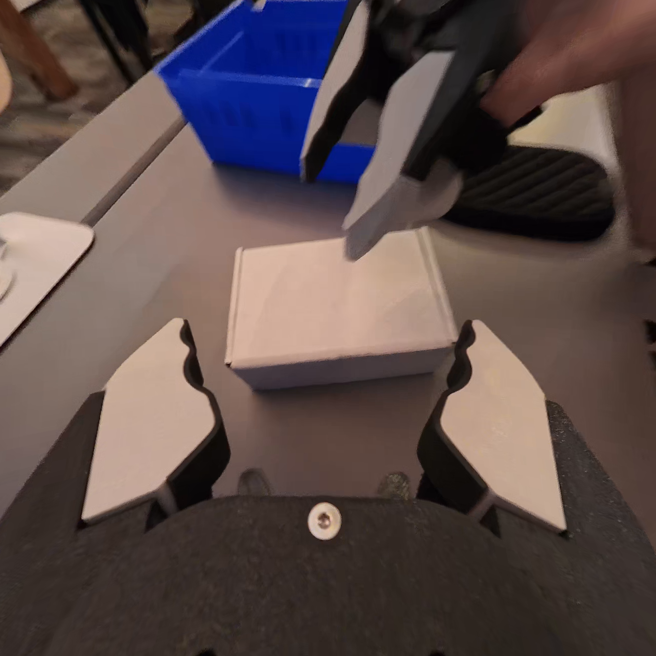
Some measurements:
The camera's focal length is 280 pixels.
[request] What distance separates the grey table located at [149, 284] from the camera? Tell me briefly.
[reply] The range from the camera to the grey table located at [149, 284] is 290 mm.
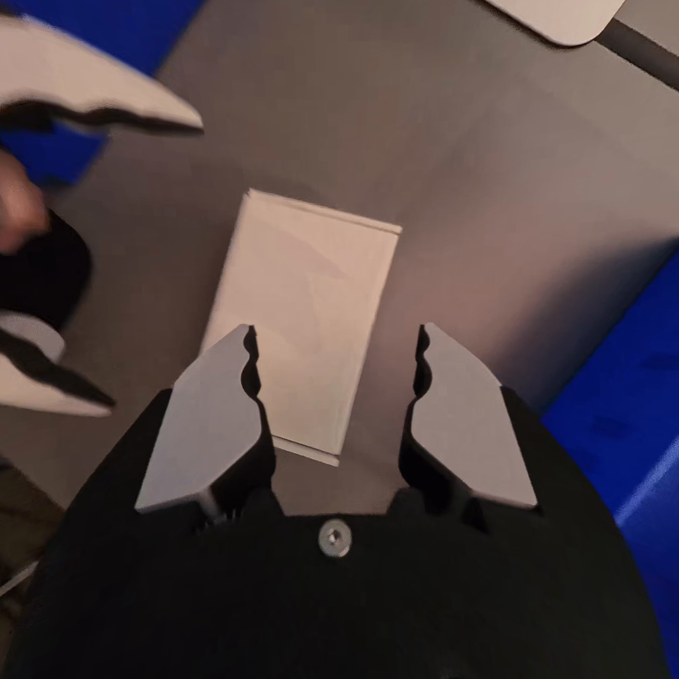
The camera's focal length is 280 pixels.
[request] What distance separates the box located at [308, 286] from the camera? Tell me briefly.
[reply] The range from the camera to the box located at [308, 286] is 183 mm.
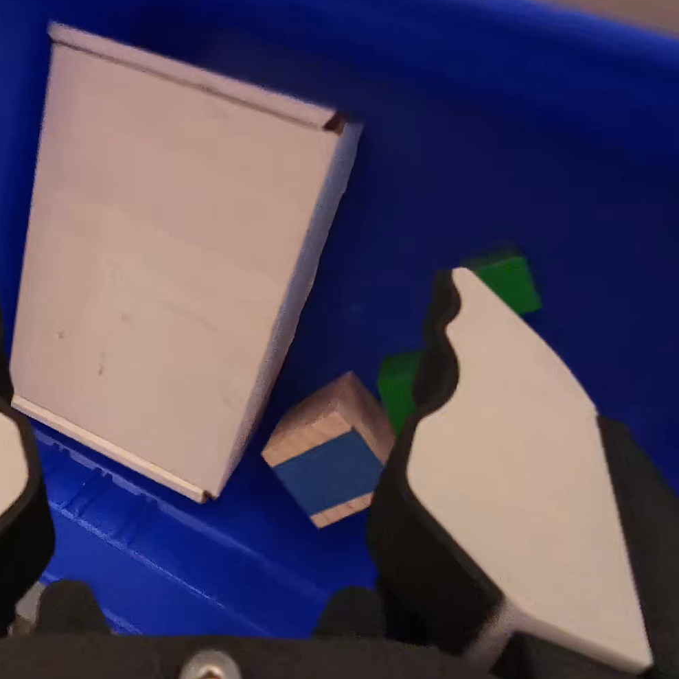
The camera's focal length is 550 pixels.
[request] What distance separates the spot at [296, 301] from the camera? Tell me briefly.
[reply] The range from the camera to the spot at [296, 301] is 212 mm.
